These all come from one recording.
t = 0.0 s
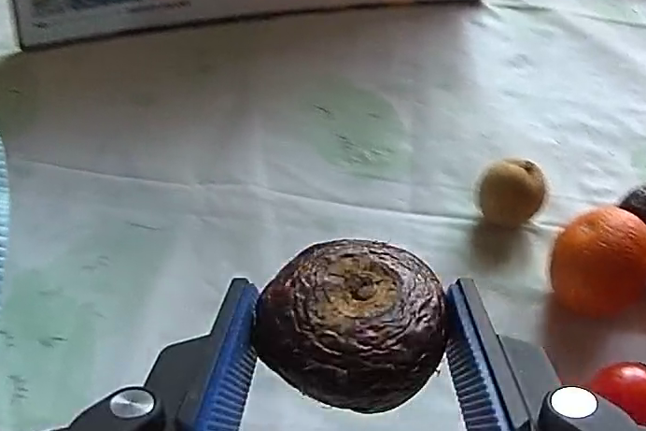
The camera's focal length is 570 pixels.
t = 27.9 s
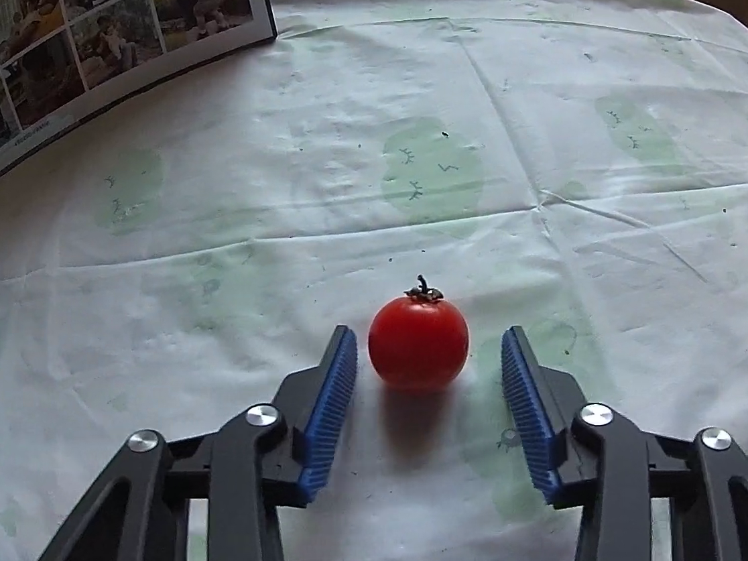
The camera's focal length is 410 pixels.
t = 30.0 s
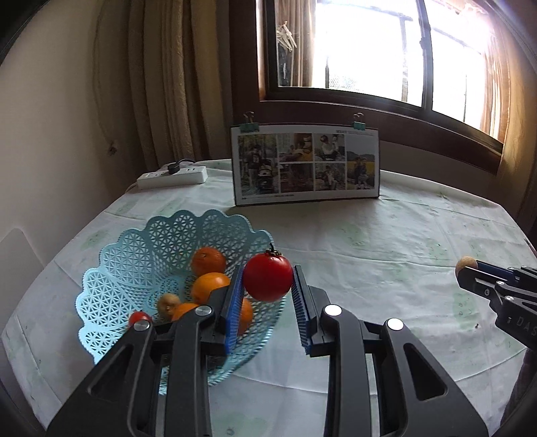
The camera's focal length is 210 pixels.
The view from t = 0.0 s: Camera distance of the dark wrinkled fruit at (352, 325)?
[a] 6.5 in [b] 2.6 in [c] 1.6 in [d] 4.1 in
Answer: d
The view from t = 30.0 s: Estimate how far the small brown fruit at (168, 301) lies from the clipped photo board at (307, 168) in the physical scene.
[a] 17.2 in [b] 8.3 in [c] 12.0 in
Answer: c
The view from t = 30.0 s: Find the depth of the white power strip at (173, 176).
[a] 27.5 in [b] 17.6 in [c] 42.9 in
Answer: b
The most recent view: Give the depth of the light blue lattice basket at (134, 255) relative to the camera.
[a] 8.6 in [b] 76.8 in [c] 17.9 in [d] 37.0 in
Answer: a
